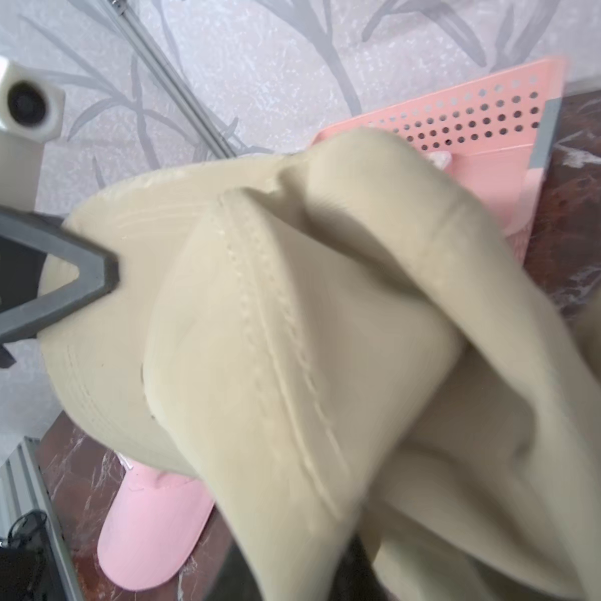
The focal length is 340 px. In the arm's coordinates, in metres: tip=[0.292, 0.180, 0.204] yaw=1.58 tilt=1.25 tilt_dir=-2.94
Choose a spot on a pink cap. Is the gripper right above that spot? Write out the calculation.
Pink cap: at (162, 506)
Spot straight below the gripper: (448, 573)
Gap right in the picture ≈ -0.282 m
Gap up in the picture ≈ 0.067 m
Picture right, in the arm's axes = (cos(yaw), sin(yaw)) = (cos(1.58), sin(1.58)) = (-0.009, 1.000)
Picture up, in the arm's axes = (-sin(yaw), cos(yaw)) = (-1.000, -0.009)
Move = gap right · picture right + gap up · picture up = -0.282 · (-0.009, 1.000) + 0.067 · (-1.000, -0.009) = (-0.064, -0.283) m
New position = tip + move = (0.292, 0.180) + (-0.064, -0.283) = (0.228, -0.103) m
Distance to move = √((-0.064)² + (-0.283)²) = 0.290 m
Lined up (within 0.02 m)? 0.290 ≥ 0.02, so no
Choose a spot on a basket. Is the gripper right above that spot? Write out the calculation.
Basket: at (490, 119)
Spot straight below the gripper: (448, 573)
Gap right in the picture ≈ 0.162 m
Gap up in the picture ≈ 0.371 m
Picture right, in the arm's axes = (cos(yaw), sin(yaw)) = (cos(1.58), sin(1.58)) = (-0.009, 1.000)
Picture up, in the arm's axes = (-sin(yaw), cos(yaw)) = (-1.000, -0.009)
Move = gap right · picture right + gap up · picture up = 0.162 · (-0.009, 1.000) + 0.371 · (-1.000, -0.009) = (-0.372, 0.159) m
New position = tip + move = (0.292, 0.180) + (-0.372, 0.159) = (-0.080, 0.339) m
Distance to move = √((-0.372)² + 0.159²) = 0.405 m
Lined up (within 0.02 m)? 0.405 ≥ 0.02, so no
